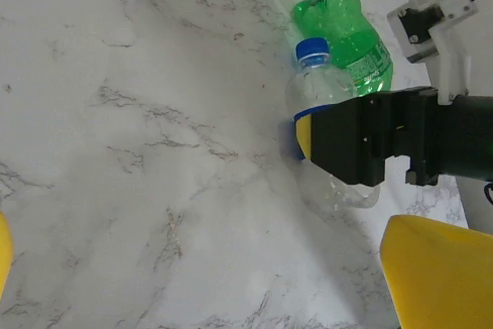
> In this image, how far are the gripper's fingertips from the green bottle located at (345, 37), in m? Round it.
Approximately 0.32 meters
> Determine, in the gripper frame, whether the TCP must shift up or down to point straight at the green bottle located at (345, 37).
Down
